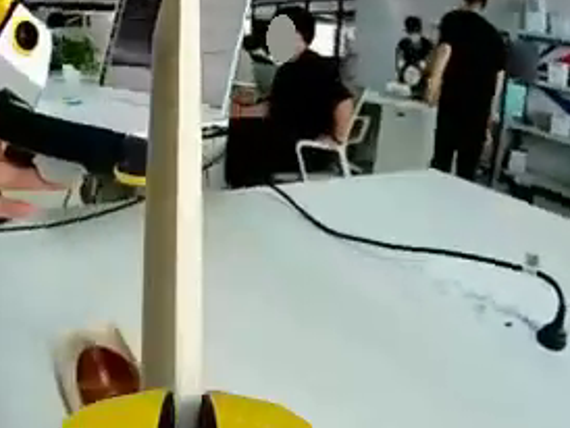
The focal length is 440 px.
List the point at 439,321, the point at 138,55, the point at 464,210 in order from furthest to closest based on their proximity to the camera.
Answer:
1. the point at 464,210
2. the point at 138,55
3. the point at 439,321

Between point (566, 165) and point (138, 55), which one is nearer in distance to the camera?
point (138, 55)

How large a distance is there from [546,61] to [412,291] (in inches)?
188.34

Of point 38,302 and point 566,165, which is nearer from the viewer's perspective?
point 38,302

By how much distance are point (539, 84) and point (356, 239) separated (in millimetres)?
4630

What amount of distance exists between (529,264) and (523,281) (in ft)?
0.440

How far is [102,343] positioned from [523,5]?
17.642ft

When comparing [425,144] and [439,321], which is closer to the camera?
[439,321]

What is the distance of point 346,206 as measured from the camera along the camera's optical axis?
2.340 ft

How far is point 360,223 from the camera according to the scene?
0.651 m

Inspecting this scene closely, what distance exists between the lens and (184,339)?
11.0 cm

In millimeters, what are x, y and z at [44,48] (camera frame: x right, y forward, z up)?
(-160, 251, 114)

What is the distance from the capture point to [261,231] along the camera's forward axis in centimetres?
57.0

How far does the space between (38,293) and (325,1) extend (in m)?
6.141

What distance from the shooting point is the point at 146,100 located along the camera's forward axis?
0.691m

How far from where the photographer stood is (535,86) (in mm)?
4118

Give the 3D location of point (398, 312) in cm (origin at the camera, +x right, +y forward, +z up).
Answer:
(11.5, 42.0, -9.7)

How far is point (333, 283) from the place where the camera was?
0.463 meters

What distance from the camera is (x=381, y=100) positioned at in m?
3.428

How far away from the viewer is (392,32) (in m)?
5.287

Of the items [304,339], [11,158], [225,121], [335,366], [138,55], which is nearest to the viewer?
[11,158]

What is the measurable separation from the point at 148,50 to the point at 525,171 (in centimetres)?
456.4

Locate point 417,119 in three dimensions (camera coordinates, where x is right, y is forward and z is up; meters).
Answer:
(1.038, 3.229, 0.704)
